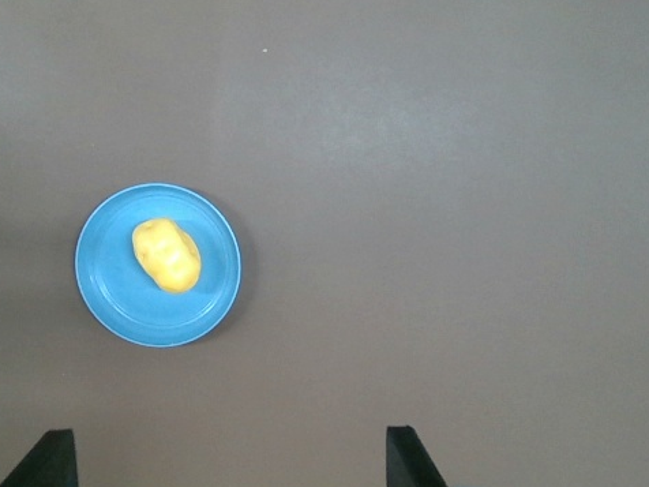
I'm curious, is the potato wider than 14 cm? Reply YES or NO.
NO
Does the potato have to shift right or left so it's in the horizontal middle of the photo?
Right
